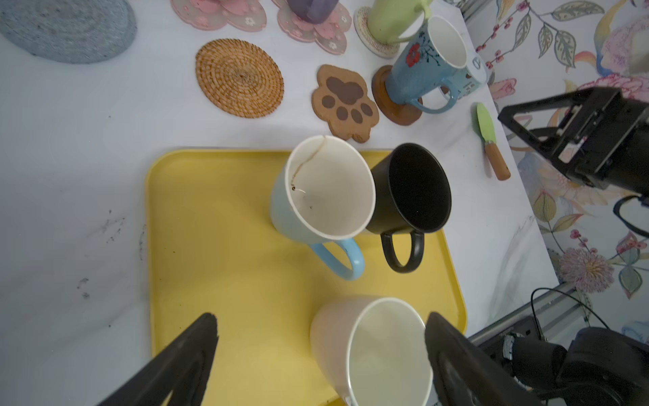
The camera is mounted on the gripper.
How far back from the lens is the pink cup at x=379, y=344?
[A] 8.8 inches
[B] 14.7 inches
A
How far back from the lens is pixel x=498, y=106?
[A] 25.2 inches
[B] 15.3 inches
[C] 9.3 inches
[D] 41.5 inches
A
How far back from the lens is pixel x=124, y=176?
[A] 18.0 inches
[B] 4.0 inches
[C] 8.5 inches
C
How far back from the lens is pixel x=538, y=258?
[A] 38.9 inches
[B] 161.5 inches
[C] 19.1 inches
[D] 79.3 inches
C
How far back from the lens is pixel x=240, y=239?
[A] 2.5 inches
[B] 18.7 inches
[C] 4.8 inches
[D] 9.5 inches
D
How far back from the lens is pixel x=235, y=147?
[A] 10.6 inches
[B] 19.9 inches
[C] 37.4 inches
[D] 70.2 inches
A
